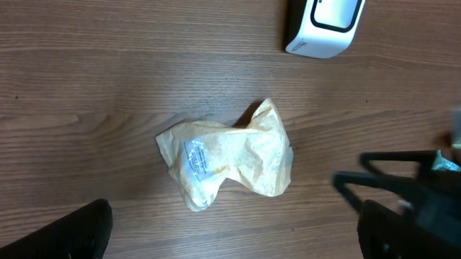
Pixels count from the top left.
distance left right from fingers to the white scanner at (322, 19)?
Maybe 126 mm right.
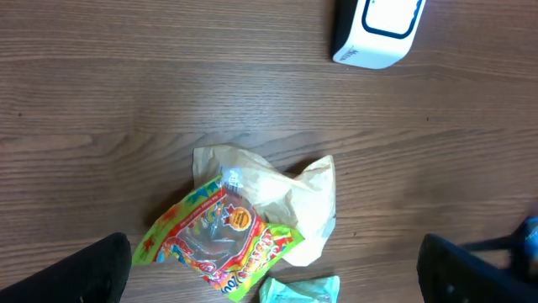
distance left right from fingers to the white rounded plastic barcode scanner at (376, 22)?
Maybe 127 mm right.
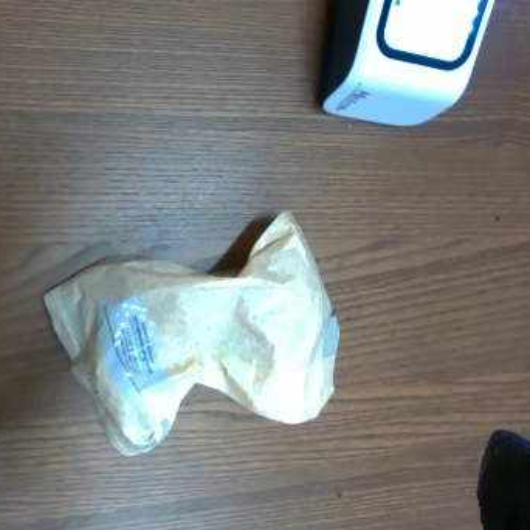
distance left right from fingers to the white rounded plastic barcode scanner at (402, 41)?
Maybe 126 mm right.
